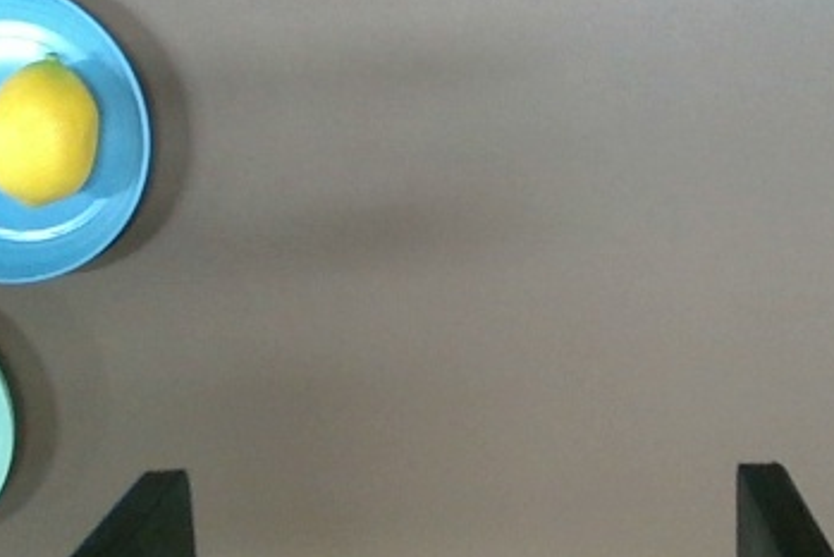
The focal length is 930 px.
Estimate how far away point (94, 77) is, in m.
0.59
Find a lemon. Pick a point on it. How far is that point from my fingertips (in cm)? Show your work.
Where the fingertips would meet: pixel (468, 479), depth ≈ 16.4 cm
Lemon: pixel (41, 115), depth ≈ 53.6 cm
Forward = object depth - fingertip depth = 53.6 - 16.4 = 37.2 cm
Right of the fingertips ≈ -27.3 cm
Down from the fingertips ≈ -7.5 cm
Total distance = √(forward² + right² + down²) = √(37.2² + (-27.3)² + (-7.5)²) = 46.7 cm
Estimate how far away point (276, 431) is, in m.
0.64
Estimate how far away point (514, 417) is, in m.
0.63
